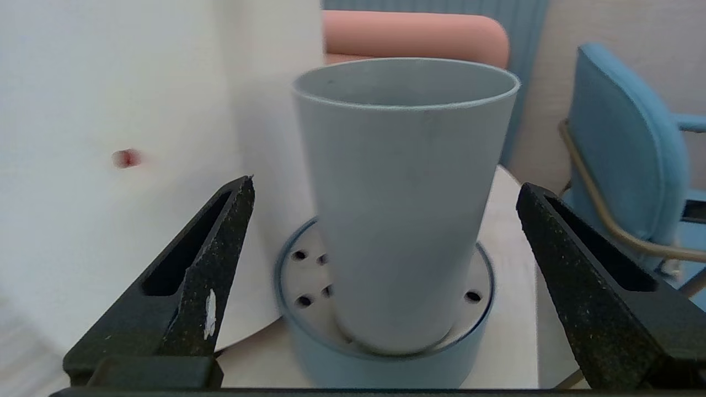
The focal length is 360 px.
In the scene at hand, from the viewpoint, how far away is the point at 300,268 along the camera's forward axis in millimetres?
212

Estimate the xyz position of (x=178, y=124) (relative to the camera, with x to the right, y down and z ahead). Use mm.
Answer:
(-70, -33, 146)

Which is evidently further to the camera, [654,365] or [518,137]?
[518,137]

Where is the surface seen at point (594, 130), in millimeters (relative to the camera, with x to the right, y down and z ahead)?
(419, -130, 614)

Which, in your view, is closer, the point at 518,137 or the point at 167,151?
the point at 167,151

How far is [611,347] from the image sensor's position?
8.2cm

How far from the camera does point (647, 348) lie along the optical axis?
0.071 metres

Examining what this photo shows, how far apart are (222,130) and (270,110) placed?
3.2 cm

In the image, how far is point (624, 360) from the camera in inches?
3.06

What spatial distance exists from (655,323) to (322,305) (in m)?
0.145

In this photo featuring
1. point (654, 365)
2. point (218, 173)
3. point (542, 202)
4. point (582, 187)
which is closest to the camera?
point (654, 365)

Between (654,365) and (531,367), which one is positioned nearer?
(654,365)

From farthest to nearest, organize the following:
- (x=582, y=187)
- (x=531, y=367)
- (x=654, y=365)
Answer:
(x=582, y=187)
(x=531, y=367)
(x=654, y=365)

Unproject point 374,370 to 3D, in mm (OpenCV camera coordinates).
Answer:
(11, 77, 167)

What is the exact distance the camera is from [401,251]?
13.0 centimetres

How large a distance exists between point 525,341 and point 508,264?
7.3cm

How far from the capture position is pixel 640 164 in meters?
0.489

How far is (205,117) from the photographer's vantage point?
15.0 centimetres

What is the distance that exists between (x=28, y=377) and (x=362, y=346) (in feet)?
0.739

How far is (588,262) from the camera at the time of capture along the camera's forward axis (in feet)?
0.300

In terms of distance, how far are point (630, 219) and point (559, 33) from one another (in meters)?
0.516

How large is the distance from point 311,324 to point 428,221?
0.309 ft

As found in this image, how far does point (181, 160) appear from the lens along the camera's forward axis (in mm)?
153
